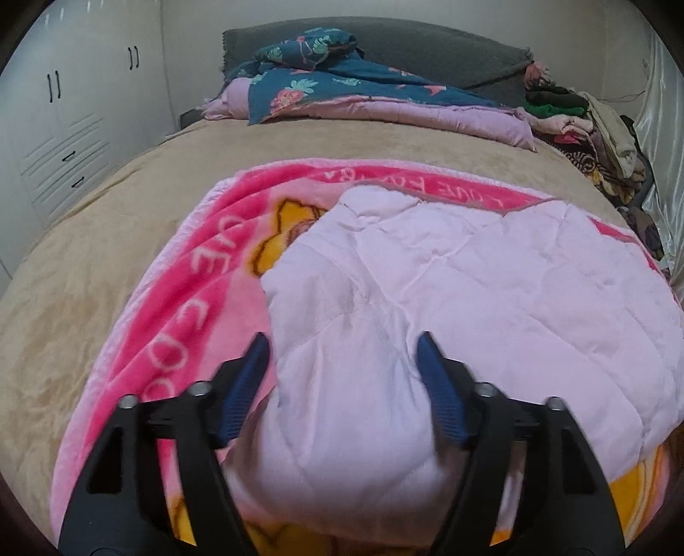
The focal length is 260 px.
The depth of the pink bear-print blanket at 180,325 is 0.21 m.
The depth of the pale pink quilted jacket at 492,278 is 0.15 m.
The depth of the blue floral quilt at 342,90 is 0.84 m.
